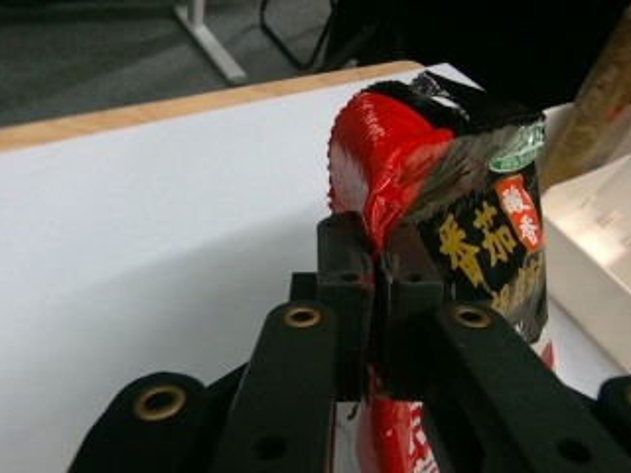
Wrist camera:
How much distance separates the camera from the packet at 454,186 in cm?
12.9 centimetres
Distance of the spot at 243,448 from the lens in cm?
4.8 centimetres
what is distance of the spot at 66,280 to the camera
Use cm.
22.3 centimetres
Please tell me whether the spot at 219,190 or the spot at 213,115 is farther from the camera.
the spot at 213,115
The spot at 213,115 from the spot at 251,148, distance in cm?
4.6 centimetres
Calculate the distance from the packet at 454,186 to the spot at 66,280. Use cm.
19.9 centimetres
